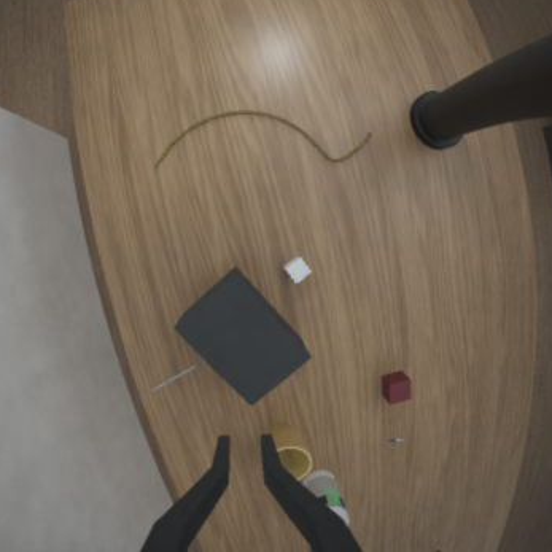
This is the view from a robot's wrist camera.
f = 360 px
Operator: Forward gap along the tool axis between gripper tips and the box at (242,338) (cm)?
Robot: about 26.7 cm
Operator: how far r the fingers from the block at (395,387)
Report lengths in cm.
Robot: about 40.6 cm
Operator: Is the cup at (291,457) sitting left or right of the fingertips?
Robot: right
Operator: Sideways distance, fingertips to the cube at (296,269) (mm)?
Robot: right 74 mm
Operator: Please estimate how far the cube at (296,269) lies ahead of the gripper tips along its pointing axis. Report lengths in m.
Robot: about 0.322 m
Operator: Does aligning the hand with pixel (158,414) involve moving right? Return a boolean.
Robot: false
